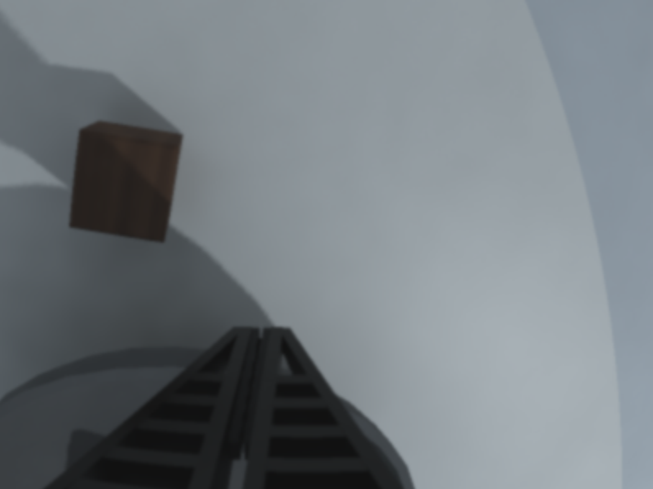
(1) Give me the range from the camera to the cube located at (125, 181). Answer in centimeters. A rough figure will do. Reply in plain English.
Solution: Its depth is about 10 centimetres.
(2) Estimate the camera's range to the spot at (348, 381). Answer in centimeters. A rough figure will do. Reply in plain English.
Solution: Looks like 16 centimetres.
(3) In the actual world, the spot at (424, 31) is how far from the cube located at (125, 181)? Answer in centimeters. A rough figure will do. Reply in plain English.
Solution: I get 9 centimetres.
(4) Which would the camera see as farther away: the spot at (579, 219) or the spot at (173, 220)? Reply in plain English.
Solution: My answer is the spot at (579, 219).
(5) I need the actual distance from the spot at (579, 219) to the spot at (291, 53), not the on-screen one. Answer in centimeters. A rough figure will do. Reply in plain English.
Solution: It's about 12 centimetres.
